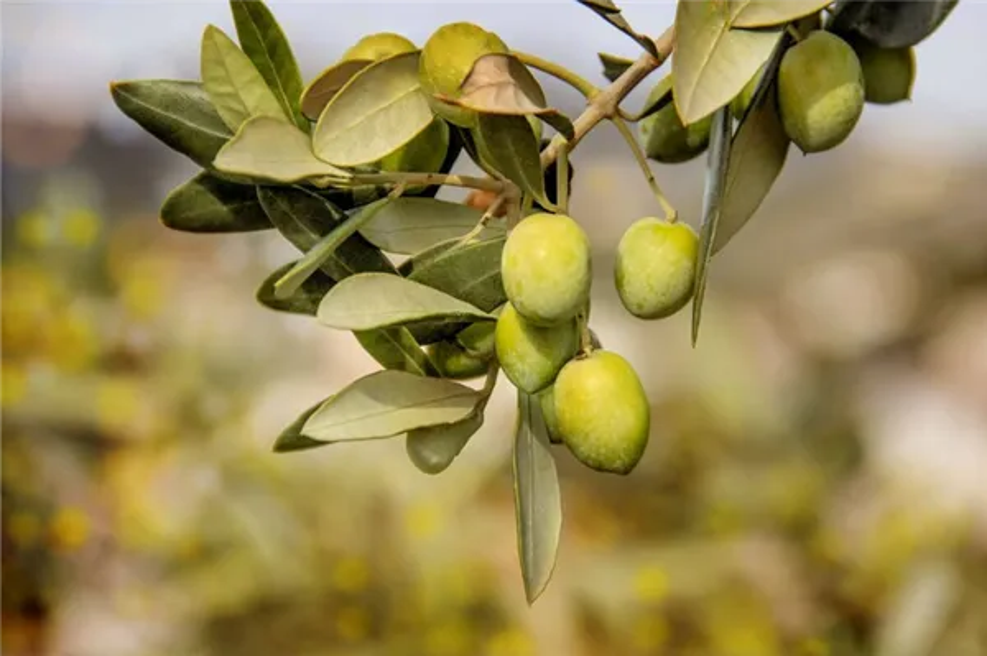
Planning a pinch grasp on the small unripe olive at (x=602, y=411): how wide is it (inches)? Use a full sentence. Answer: The small unripe olive at (x=602, y=411) measures 0.7 inches across.
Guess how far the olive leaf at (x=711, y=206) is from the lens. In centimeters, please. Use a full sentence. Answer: The range from the camera to the olive leaf at (x=711, y=206) is 29.6 centimeters.
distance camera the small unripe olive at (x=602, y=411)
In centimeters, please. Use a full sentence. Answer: From the lens, the small unripe olive at (x=602, y=411) is about 29.7 centimeters away.
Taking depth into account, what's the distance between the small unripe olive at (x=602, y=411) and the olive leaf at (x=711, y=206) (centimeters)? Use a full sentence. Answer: As the crow flies, the small unripe olive at (x=602, y=411) to the olive leaf at (x=711, y=206) is 4.2 centimeters.
